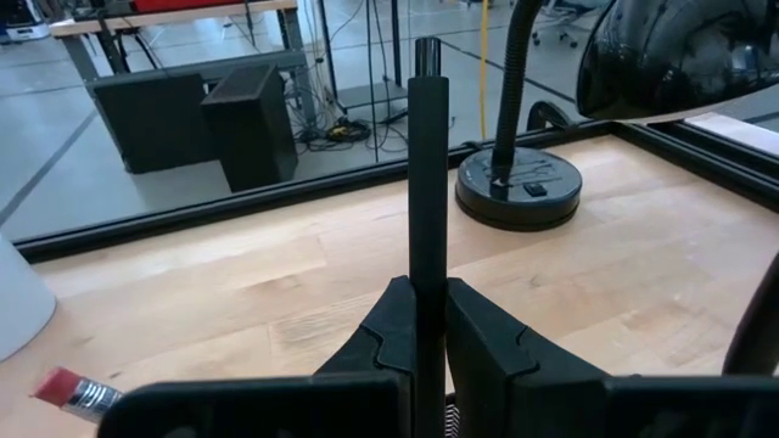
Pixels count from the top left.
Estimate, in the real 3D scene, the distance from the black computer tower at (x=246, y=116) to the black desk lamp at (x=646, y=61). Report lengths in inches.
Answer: 66.2
